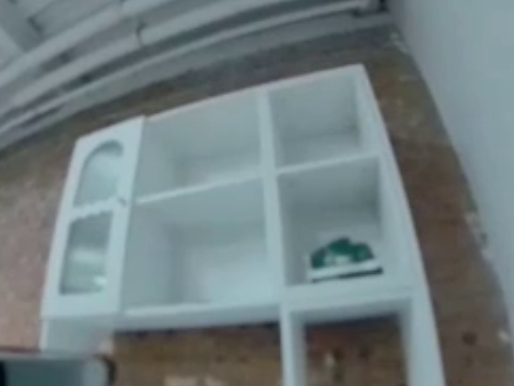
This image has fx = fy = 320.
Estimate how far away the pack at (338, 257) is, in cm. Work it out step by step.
Real size ≈ 14.4 cm
Edge pixels: (310, 260), (376, 254)
Size in the image = √((376 - 310)² + (260 - 254)²) = 66 px
Distance from the camera = focal length · real size / size in the image = 320 · 14.4 / 66 = 69.8 cm
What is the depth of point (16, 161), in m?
1.797
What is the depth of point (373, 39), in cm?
129.8
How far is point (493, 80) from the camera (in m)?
0.654
